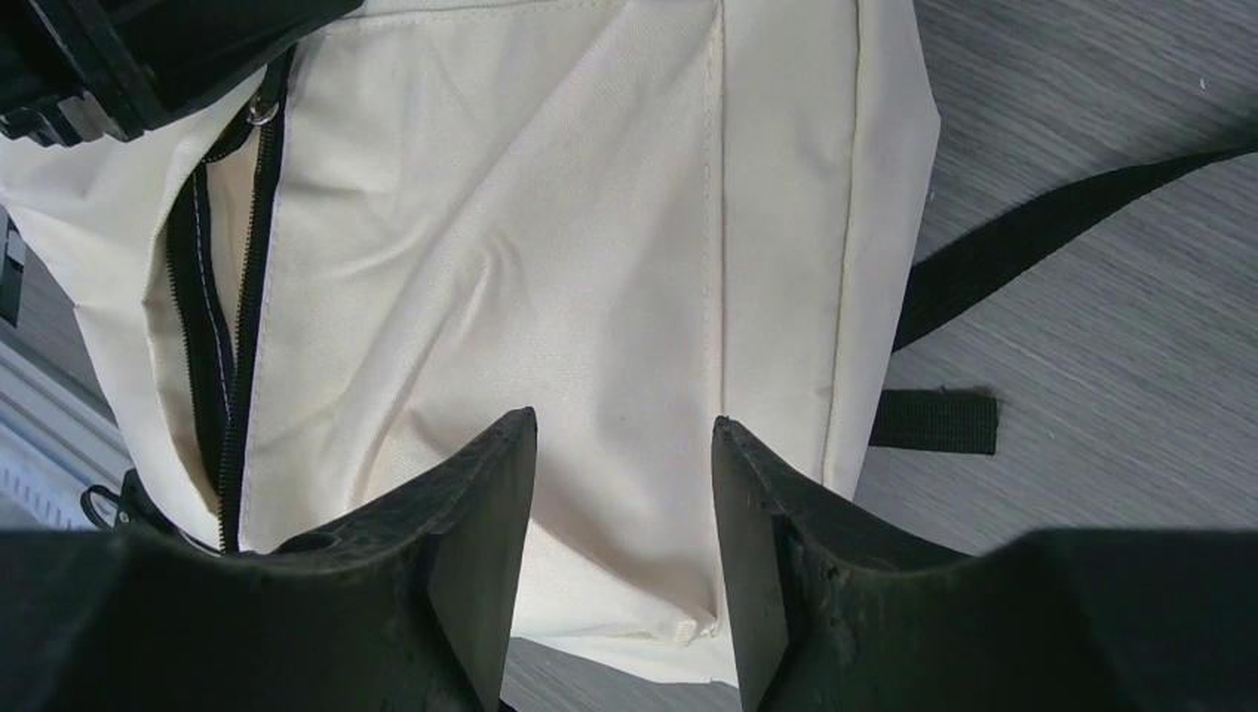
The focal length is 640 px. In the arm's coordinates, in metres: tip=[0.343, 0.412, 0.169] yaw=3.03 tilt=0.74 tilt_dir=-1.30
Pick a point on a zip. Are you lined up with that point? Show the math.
Zip: at (211, 381)
Spot straight below the gripper: (691, 367)
Error right in the image: about -0.176 m
Error up in the image: about -0.011 m
Image right, in the arm's axes = (cos(yaw), sin(yaw)) = (cos(3.03), sin(3.03)) = (-0.994, 0.111)
Image up, in the arm's axes = (-sin(yaw), cos(yaw)) = (-0.111, -0.994)
Move = error right * image right + error up * image up = -0.176 * (-0.994, 0.111) + (-0.011) * (-0.111, -0.994) = (0.176, -0.009) m
Target = tip + move = (0.343, 0.412) + (0.176, -0.009) = (0.519, 0.403) m
Length of the move = sqrt(0.176^2 + (-0.009)^2) = 0.176 m
Lined up (within 0.02 m)? 0.176 >= 0.02, so no
